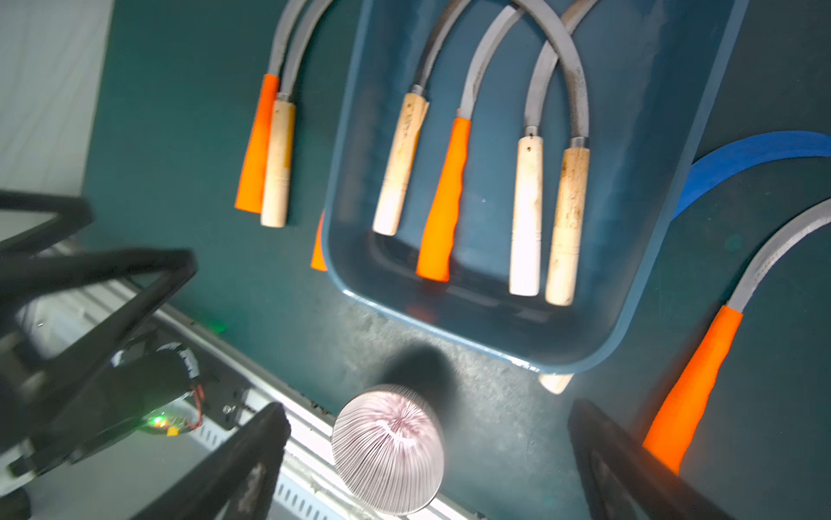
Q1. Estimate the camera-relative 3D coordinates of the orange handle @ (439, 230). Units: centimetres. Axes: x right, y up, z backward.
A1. (1.9, 2.3, -27.5)

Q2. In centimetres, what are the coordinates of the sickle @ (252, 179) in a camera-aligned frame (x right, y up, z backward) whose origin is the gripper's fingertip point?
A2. (-18.9, 13.1, -23.2)

